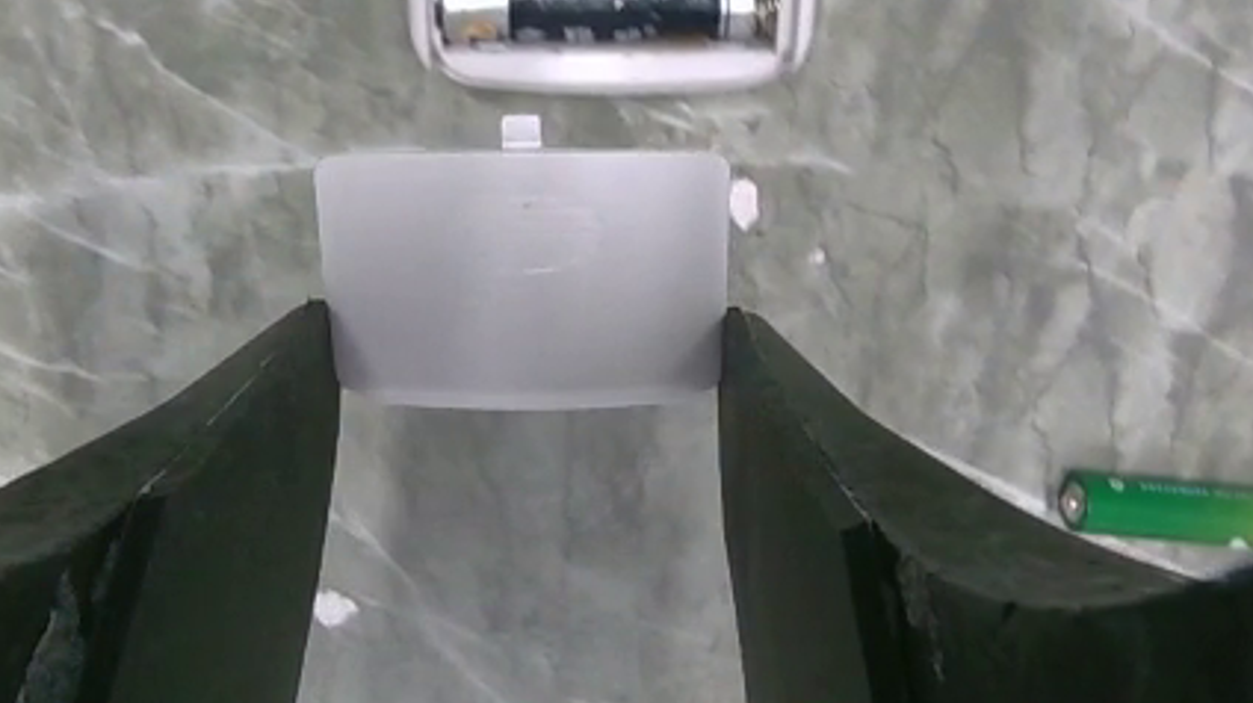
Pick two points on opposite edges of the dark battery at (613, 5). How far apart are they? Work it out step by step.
Physical size ≈ 4.4 cm
Edges: (441, 5), (772, 5)
Apparent size = 772 - 441 = 331 px
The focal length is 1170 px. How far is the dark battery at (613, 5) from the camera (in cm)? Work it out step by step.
Depth = focal length * physical size / apparent size = 1170 * 4.4 / 331 = 15.6 cm
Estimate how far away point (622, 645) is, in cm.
21.5
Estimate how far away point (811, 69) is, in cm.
17.2
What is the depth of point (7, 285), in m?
0.19
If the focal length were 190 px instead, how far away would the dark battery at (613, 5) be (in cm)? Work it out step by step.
Depth = focal length * physical size / apparent size = 190 * 4.4 / 331 = 2.5 cm
